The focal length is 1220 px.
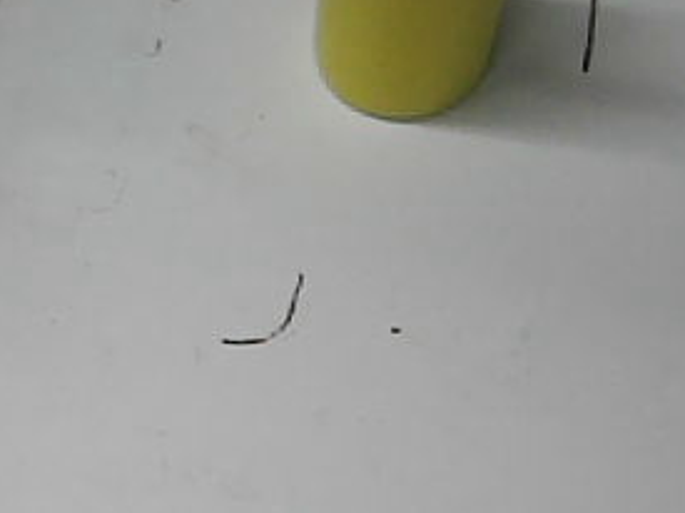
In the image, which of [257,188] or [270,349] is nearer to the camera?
[270,349]

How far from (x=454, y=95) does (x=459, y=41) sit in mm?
34

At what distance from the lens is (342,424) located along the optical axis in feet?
1.262

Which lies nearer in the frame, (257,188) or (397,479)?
(397,479)

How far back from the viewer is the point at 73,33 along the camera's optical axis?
0.460 metres

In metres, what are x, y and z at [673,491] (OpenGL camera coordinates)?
(0.100, -0.072, -0.379)

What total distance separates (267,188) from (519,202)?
8.6 cm

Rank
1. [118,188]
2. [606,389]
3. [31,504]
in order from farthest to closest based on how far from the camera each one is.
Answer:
[118,188]
[606,389]
[31,504]

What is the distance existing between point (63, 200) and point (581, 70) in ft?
0.631

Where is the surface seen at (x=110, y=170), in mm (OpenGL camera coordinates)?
(-81, 30, -430)

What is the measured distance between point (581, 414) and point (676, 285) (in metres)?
0.059

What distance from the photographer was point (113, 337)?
15.58 inches

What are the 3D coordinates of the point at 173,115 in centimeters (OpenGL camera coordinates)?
(-6.1, 5.1, -44.3)

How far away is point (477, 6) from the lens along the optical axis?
39.9 cm

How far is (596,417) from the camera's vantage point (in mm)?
391

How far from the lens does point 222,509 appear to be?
0.368 metres

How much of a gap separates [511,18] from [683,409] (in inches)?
6.43

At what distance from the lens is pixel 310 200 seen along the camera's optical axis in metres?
0.428

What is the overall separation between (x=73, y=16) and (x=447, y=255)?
0.558 feet

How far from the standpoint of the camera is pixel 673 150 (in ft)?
1.464

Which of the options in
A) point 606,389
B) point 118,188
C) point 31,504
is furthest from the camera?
point 118,188

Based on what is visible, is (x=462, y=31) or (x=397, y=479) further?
(x=462, y=31)

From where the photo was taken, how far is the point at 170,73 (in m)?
0.453
